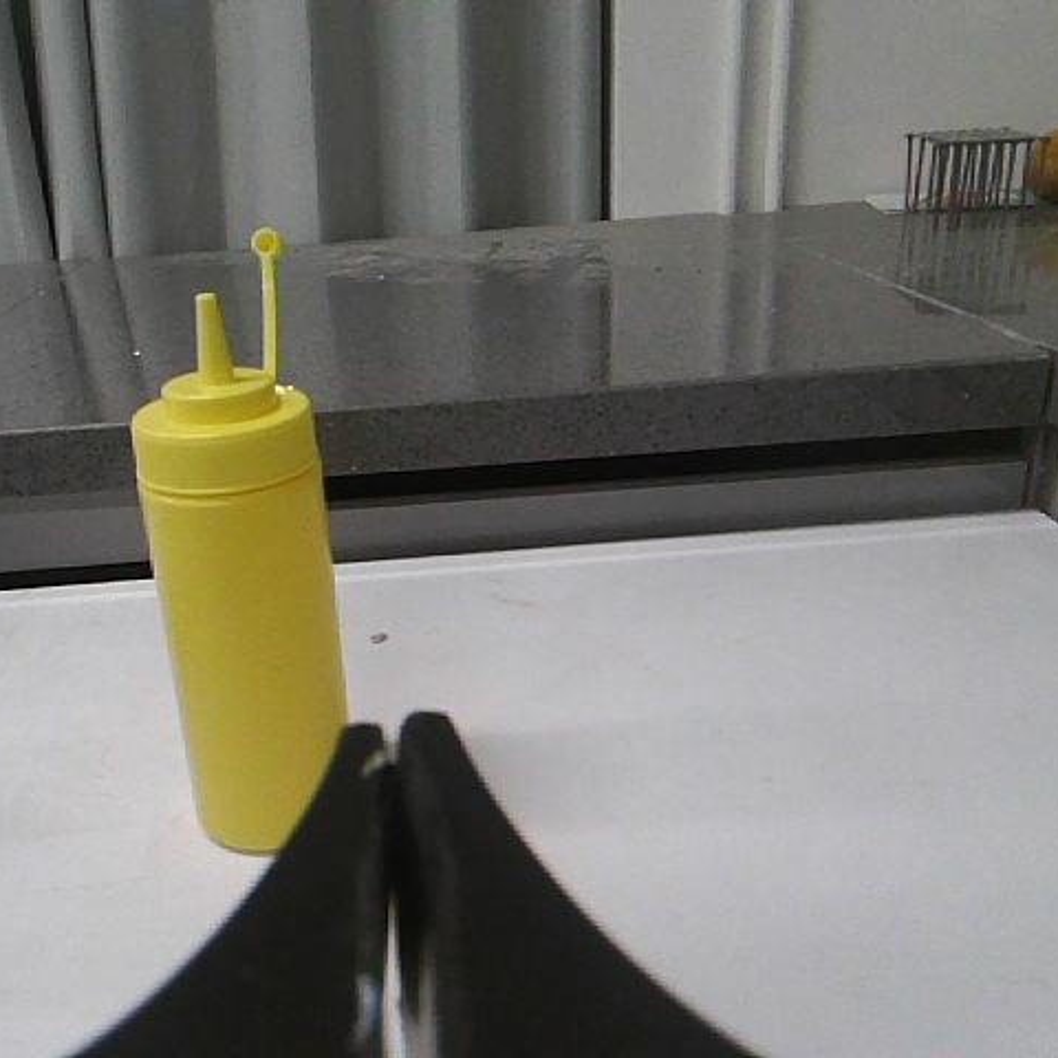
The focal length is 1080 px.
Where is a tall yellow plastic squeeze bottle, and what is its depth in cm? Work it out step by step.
Position in the image: (241, 640)
Opposite edges: (153, 562), (329, 531)
Span in pixels = sqrt((329 - 153)**2 + (562 - 531)**2) = 179 px
Real span ~ 5.9 cm
Distance = focal length * real span / span in pixels = 1080 * 5.9 / 179 = 35.6 cm
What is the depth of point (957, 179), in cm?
97.3
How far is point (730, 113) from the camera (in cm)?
104.5
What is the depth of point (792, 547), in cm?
57.7
